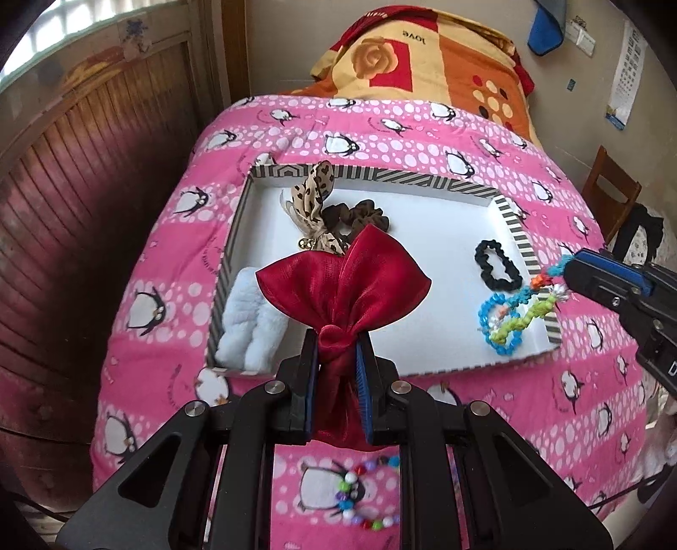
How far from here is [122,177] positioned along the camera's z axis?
0.292 metres

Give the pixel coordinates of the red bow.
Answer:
(343, 279)

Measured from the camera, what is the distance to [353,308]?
0.376 ft

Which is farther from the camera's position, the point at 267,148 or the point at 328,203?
the point at 267,148

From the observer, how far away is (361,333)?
0.365 ft

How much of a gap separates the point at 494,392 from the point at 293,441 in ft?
0.717

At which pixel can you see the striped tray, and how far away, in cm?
(381, 172), 28.3 cm

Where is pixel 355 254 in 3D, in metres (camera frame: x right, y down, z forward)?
(0.009, -0.010, 0.115)

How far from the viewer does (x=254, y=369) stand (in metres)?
0.165

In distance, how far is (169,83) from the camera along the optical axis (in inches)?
12.64

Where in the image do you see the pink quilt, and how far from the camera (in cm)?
(443, 126), 38.7 cm

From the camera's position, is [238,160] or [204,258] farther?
[238,160]

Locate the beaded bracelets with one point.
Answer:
[515,314]

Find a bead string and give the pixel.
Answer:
[364, 494]

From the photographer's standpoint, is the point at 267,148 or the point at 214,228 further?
the point at 267,148

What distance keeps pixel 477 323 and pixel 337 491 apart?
19.9 cm

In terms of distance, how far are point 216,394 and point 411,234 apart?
0.822 feet

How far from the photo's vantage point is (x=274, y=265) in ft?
0.366

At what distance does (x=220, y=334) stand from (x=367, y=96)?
494mm

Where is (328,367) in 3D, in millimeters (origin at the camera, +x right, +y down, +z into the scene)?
(-3, 38, 106)

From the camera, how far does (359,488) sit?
152mm

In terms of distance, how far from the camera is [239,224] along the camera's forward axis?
23.9cm
